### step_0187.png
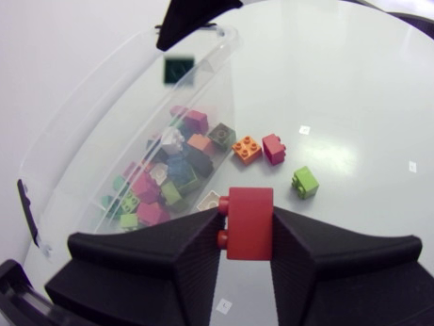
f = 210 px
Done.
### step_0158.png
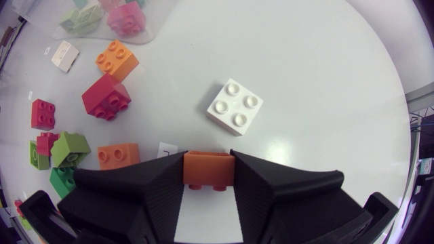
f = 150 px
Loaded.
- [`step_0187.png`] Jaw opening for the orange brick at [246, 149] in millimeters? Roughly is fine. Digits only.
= 35
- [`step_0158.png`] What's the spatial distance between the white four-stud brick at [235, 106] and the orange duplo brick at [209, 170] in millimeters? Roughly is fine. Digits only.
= 49
